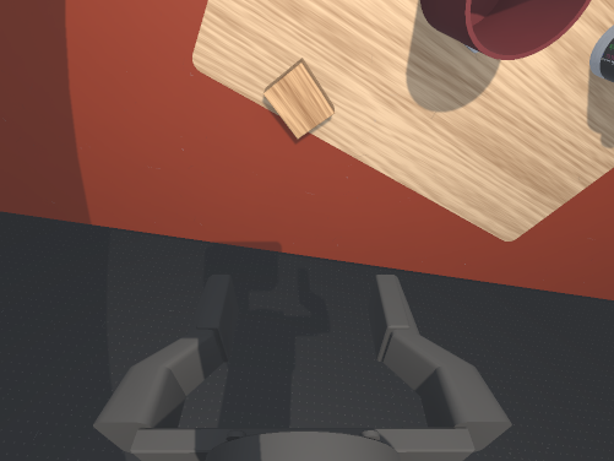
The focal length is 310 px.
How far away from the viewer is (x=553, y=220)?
0.44m

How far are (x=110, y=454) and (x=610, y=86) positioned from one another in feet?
2.28

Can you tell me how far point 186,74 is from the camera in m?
0.33

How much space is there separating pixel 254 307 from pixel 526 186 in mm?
456

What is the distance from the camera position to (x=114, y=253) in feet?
1.98

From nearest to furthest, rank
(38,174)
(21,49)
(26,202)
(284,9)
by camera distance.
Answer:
(284,9) → (21,49) → (38,174) → (26,202)

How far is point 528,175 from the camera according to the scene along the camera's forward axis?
39.6 cm

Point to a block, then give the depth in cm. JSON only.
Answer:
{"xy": [299, 98], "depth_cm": 32.0}

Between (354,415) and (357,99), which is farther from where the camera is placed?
(354,415)

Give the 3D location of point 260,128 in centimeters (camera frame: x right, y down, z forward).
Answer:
(-5.5, -12.1, 36.7)

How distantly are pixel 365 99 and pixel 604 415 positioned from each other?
0.65m

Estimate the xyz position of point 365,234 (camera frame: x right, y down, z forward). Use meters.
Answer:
(0.088, 0.007, 0.468)

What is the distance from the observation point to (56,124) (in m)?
0.37

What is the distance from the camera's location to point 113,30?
1.009 ft

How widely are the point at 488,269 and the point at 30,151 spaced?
67.7 centimetres

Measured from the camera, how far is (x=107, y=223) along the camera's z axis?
46.9 cm

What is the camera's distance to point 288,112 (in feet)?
1.08

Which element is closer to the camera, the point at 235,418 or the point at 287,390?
the point at 235,418
